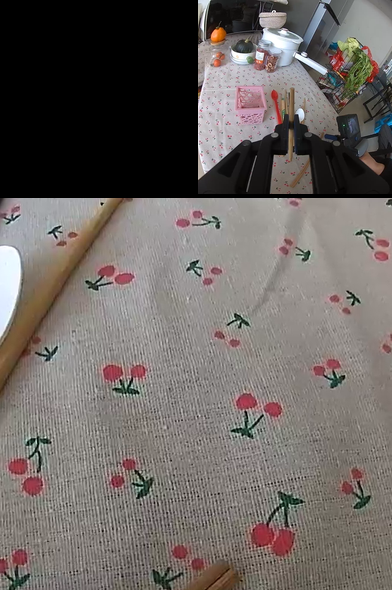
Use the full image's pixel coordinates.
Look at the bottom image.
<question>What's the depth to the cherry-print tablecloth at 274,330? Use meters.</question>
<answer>0.158 m.</answer>
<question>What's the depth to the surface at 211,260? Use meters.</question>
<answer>0.174 m.</answer>
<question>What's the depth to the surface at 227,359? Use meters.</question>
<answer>0.152 m.</answer>
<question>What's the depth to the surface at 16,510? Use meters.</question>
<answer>0.126 m.</answer>
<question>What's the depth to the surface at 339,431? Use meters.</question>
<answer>0.140 m.</answer>
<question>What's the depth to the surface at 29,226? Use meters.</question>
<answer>0.184 m.</answer>
